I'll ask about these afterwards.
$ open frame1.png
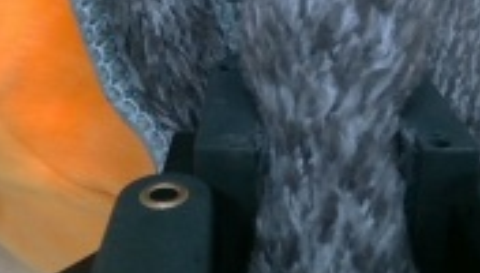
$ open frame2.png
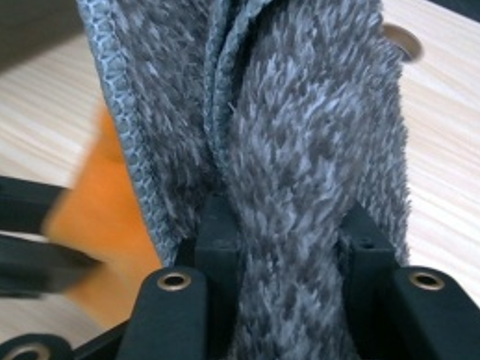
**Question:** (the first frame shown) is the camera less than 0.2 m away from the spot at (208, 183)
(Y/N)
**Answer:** Y

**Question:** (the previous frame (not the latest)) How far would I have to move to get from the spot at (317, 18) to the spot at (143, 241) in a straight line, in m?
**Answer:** 0.036

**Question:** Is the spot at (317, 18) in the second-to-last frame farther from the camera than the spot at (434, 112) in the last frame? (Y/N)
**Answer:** N

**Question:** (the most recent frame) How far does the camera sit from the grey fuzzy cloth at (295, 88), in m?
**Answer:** 0.080

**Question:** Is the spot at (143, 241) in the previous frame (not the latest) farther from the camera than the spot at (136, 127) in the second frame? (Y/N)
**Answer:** N

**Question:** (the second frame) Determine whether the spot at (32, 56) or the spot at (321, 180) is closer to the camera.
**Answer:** spot at (321, 180)

